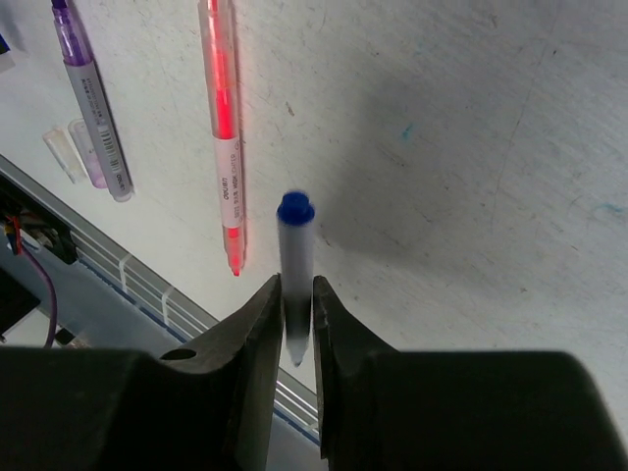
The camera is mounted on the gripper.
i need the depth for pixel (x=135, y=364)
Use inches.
Estimated at 1.3 inches.
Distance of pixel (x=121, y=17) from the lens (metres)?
The camera is 0.138 metres from pixel (x=121, y=17).
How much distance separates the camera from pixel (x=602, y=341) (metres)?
0.123 metres.
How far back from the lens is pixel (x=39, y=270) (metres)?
Roughly 0.462 metres.
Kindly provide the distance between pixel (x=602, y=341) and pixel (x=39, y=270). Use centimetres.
~54.5 centimetres
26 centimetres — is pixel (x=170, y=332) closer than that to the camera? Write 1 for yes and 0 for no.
0
